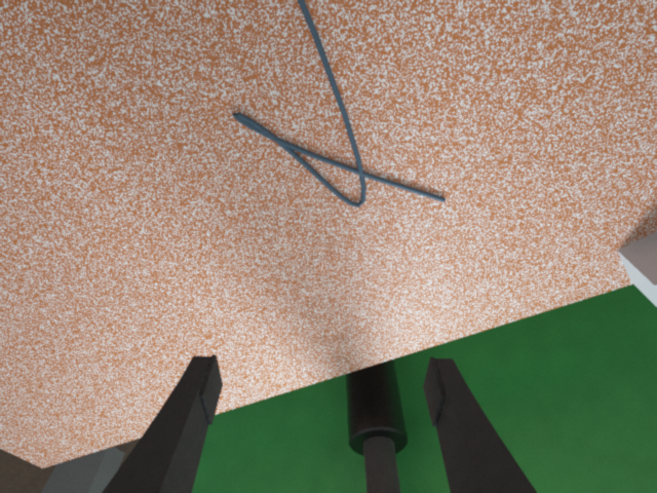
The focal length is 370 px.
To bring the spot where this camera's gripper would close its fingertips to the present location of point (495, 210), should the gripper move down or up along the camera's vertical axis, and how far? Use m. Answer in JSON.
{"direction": "up", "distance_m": 0.079}

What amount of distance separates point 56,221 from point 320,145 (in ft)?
0.85

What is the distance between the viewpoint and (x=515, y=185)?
328mm

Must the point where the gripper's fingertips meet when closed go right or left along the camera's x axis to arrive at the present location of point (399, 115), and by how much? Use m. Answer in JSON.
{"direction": "right", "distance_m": 0.058}

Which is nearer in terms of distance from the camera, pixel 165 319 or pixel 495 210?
pixel 495 210

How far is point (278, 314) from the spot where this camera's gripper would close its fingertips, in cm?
29.6

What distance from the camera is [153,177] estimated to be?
323mm

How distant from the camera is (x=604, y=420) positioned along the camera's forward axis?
490mm

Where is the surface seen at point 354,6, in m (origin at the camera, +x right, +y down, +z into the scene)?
(0.018, -0.162, 0.250)

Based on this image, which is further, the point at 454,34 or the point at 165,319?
the point at 165,319

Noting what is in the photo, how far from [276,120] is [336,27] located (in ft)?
0.26

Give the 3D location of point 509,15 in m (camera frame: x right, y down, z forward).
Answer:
(0.124, -0.158, 0.253)

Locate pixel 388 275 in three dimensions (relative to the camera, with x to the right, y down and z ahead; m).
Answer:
(0.063, 0.031, 0.390)

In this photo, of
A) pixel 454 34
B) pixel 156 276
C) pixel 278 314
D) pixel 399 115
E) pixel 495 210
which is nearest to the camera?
pixel 454 34

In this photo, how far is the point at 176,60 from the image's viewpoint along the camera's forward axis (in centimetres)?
26.9

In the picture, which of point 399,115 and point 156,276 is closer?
point 399,115

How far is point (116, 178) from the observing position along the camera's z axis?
32.3cm

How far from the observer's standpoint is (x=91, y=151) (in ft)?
1.01

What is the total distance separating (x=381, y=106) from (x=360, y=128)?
2.3 centimetres

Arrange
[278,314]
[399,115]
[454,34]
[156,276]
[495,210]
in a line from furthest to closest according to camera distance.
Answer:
1. [278,314]
2. [156,276]
3. [495,210]
4. [399,115]
5. [454,34]

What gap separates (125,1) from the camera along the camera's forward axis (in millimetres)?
248

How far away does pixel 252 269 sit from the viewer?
0.38 meters

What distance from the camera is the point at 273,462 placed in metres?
0.67

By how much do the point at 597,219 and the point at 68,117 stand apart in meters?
0.47

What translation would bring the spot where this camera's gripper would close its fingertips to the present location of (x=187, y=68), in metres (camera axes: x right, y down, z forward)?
(-0.102, -0.176, 0.137)

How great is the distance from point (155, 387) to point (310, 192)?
37.0 cm

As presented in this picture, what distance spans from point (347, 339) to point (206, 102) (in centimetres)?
30.1
